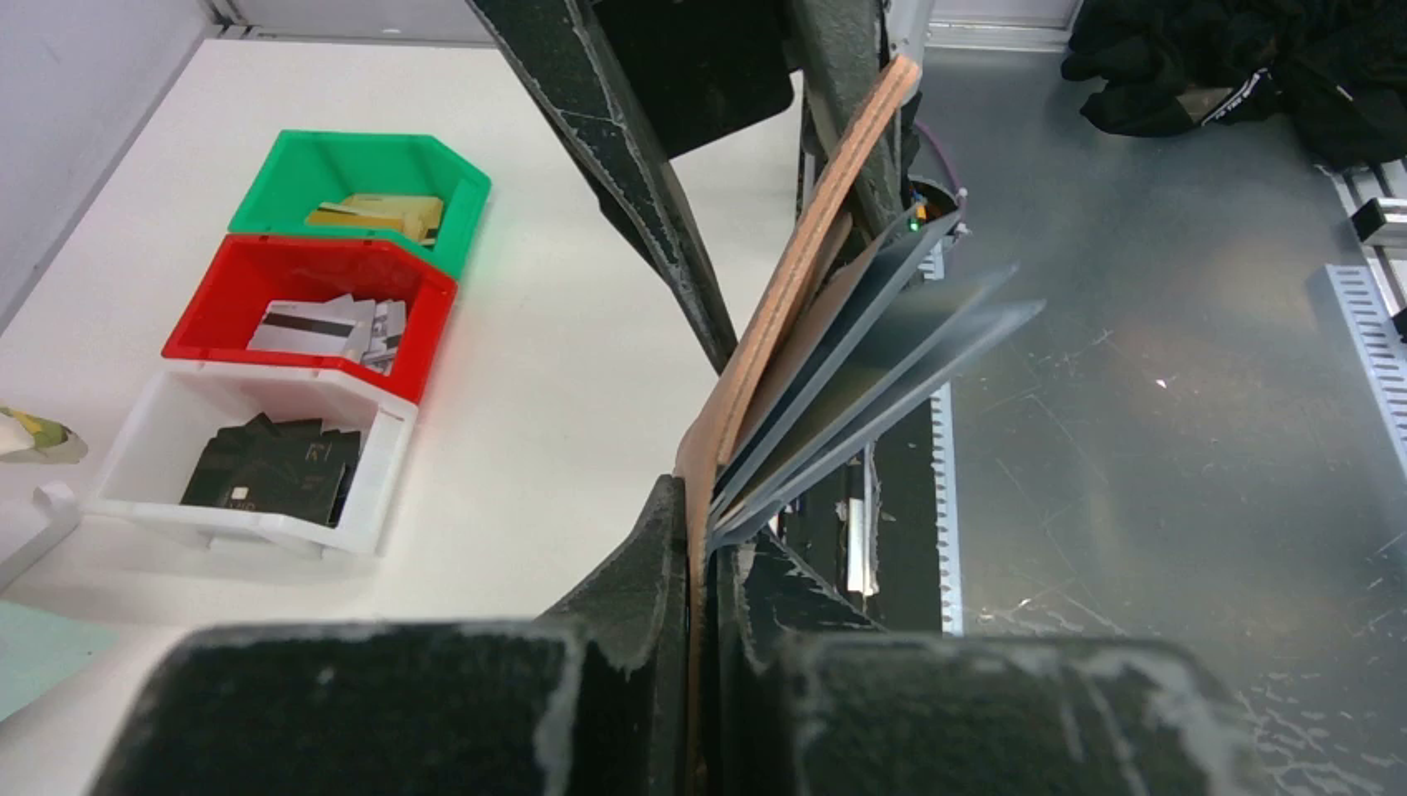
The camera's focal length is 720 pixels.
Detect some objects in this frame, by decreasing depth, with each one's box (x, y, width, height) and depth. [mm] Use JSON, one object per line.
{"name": "black cloth", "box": [1062, 0, 345, 167], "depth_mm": 669}
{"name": "green plastic bin", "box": [229, 129, 262, 151], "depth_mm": 644}
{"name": "white card", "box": [247, 298, 110, 59], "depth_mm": 602}
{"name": "red plastic bin", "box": [163, 235, 293, 170], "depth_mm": 588}
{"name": "black card", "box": [274, 418, 48, 20], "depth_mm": 558}
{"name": "black card", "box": [181, 439, 61, 68], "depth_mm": 533}
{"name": "black card", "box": [224, 436, 124, 88], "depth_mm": 533}
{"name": "white plastic bin", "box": [85, 362, 333, 194], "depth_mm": 508}

